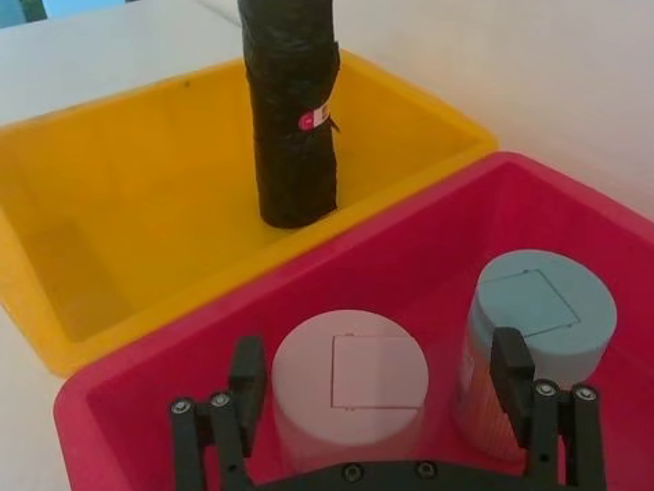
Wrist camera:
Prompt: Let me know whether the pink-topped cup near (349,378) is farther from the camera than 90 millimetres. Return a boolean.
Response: True

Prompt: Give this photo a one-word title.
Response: Bins

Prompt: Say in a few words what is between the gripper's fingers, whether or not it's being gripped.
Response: a pale pink-topped cylinder

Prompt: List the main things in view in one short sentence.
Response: There is a yellow bin with a black-wrapped cylinder in it, a red bin with a pink-topped and a blue-topped cylinder in it, and a black gripper.

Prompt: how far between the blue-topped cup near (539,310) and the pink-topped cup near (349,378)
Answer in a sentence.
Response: From the blue-topped cup near (539,310) to the pink-topped cup near (349,378) it is 73 millimetres.

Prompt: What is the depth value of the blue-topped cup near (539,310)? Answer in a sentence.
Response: The z-distance from the camera to the blue-topped cup near (539,310) is 189 millimetres.

